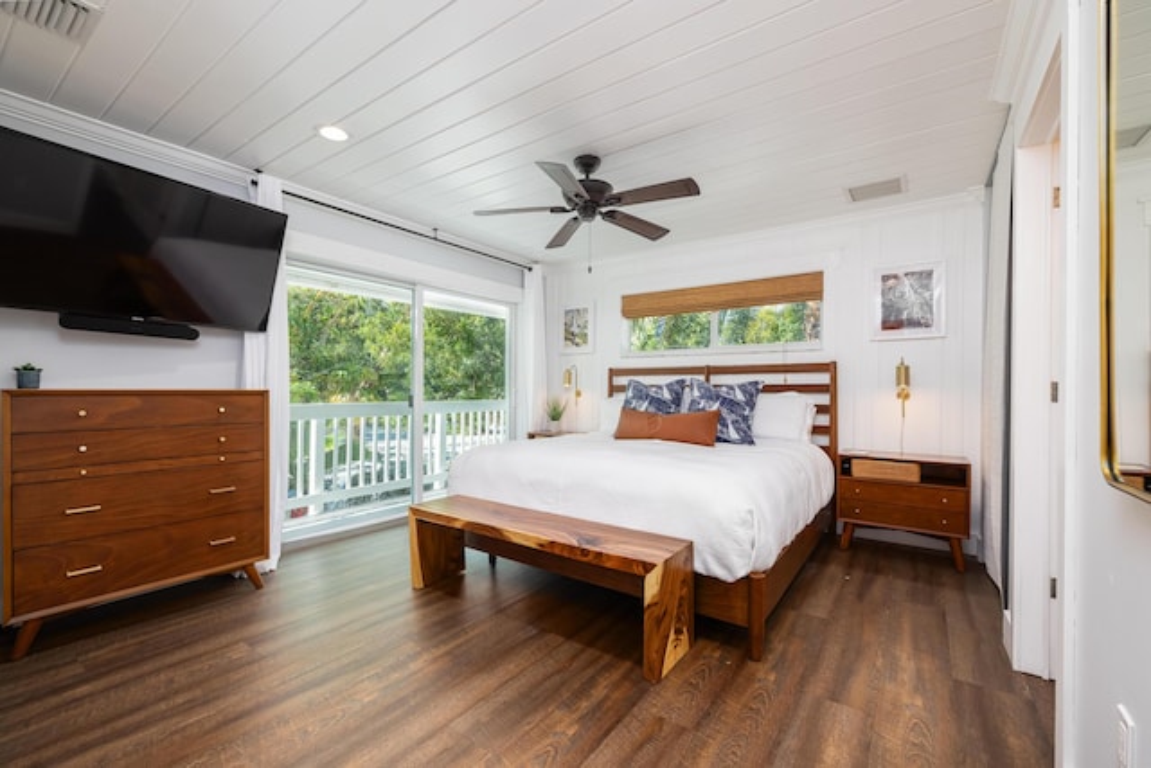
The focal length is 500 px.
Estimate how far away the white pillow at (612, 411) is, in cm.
436.7
